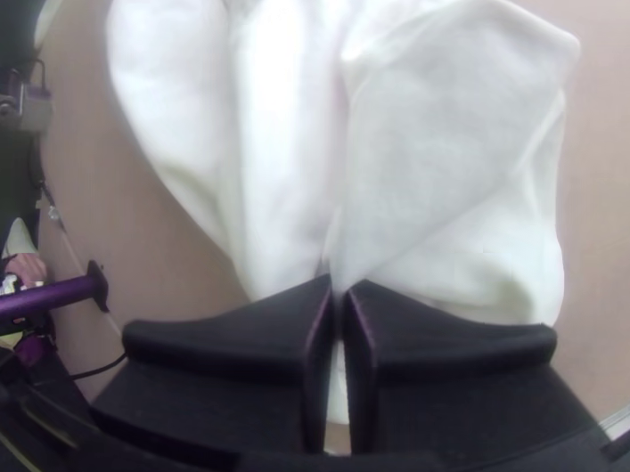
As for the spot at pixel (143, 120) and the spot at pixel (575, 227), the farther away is the spot at pixel (143, 120).
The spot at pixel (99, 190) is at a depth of 11.0 inches.
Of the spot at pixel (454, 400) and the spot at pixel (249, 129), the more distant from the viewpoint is the spot at pixel (249, 129).
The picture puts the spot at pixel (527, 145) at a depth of 5.0 inches.
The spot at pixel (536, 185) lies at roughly 5.2 inches from the camera.
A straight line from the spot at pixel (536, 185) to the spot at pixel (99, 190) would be 15.4 inches long.
